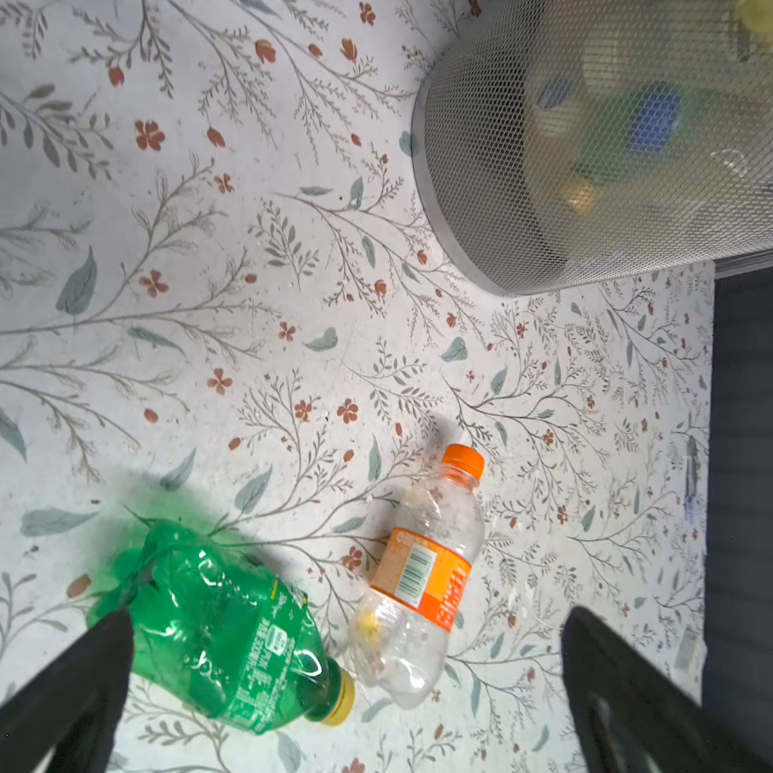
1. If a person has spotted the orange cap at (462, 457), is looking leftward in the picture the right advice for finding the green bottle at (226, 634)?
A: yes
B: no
A
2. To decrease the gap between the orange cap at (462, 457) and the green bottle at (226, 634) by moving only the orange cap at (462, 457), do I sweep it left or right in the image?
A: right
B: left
B
